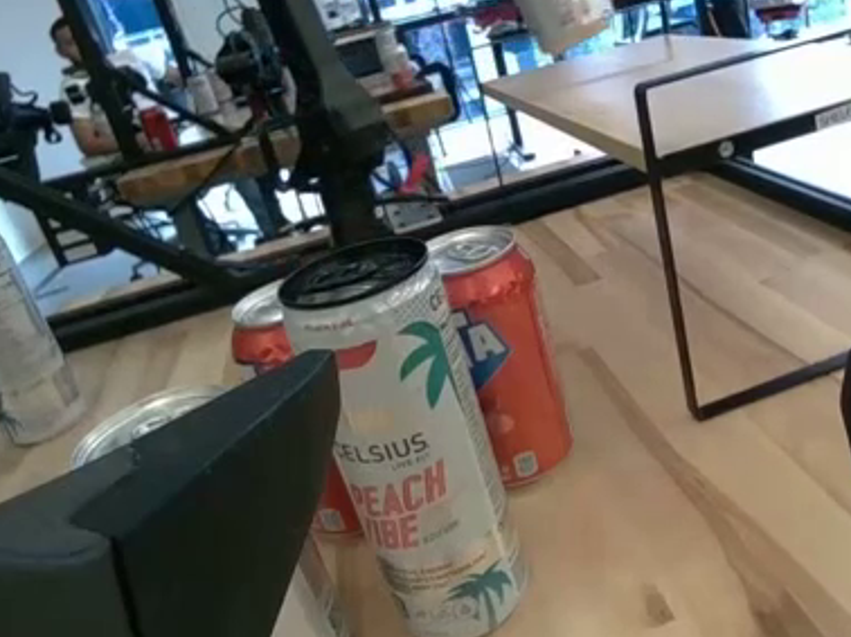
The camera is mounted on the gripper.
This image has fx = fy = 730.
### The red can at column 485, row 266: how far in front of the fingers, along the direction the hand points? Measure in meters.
0.21 m

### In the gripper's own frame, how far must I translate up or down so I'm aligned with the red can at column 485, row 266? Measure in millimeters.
59 mm down

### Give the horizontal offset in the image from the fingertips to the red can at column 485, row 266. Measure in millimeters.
33 mm to the left

